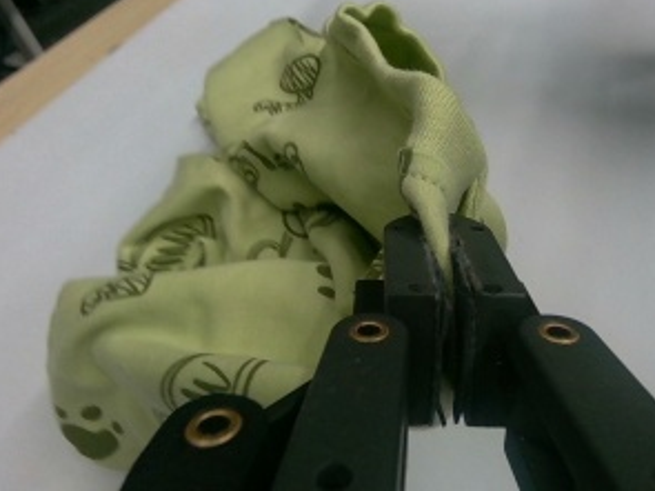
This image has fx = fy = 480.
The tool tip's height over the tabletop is 13 cm.
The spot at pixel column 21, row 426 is 0 cm above the tabletop.
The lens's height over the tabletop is 22 cm.
